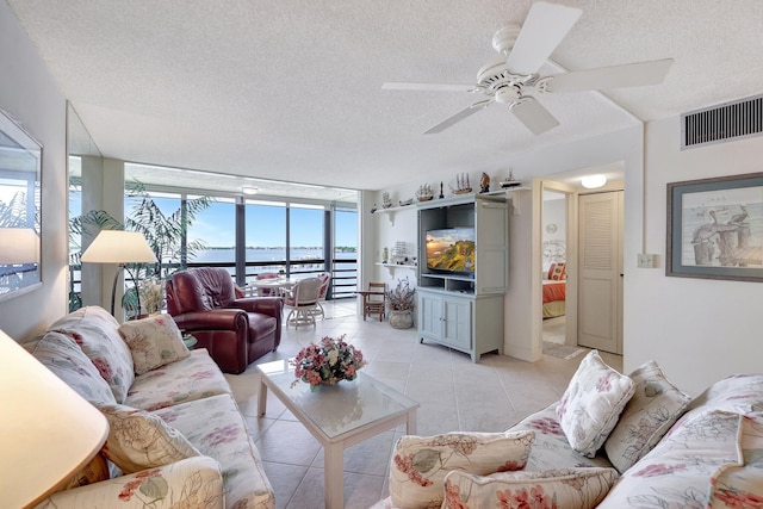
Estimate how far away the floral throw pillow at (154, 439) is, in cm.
102.6
